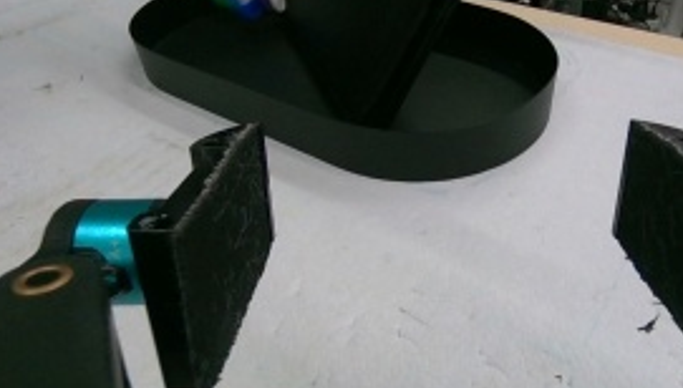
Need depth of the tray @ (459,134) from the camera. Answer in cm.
About 24.9 cm
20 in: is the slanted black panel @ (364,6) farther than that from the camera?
No
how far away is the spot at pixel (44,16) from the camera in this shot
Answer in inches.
About 19.4 in
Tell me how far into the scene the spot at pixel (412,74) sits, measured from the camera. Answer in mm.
About 277 mm
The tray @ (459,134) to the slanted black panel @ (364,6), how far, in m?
About 0.108 m
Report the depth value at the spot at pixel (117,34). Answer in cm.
About 44.7 cm
